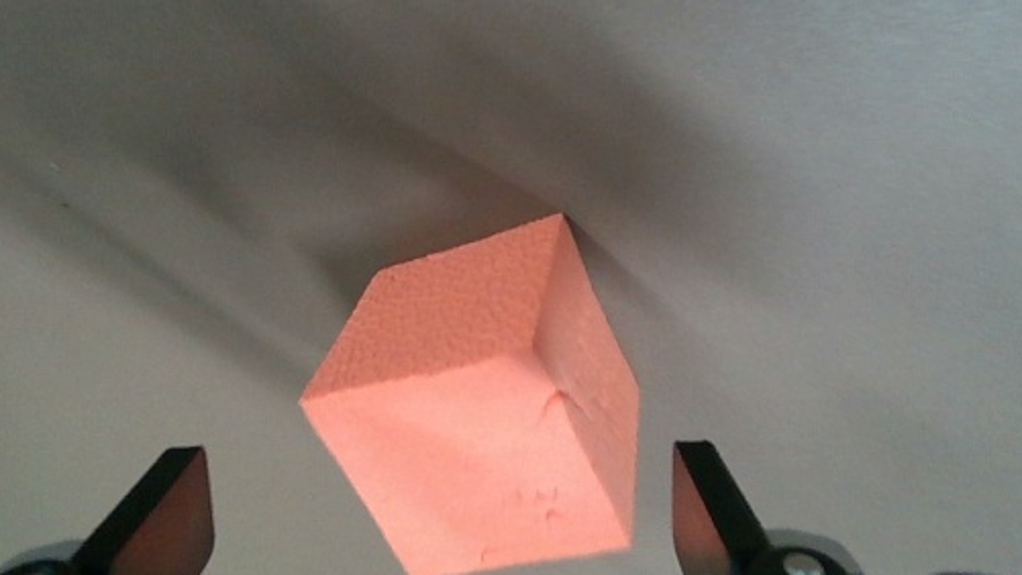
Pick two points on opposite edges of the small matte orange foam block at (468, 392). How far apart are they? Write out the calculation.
True span ≈ 8.4 cm
Edges: (426, 258), (522, 563)
Span in pixels = √((522 - 426)² + (563 - 258)²) = 320 px
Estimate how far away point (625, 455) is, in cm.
20.0
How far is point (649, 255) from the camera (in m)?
0.22
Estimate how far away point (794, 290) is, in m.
0.22
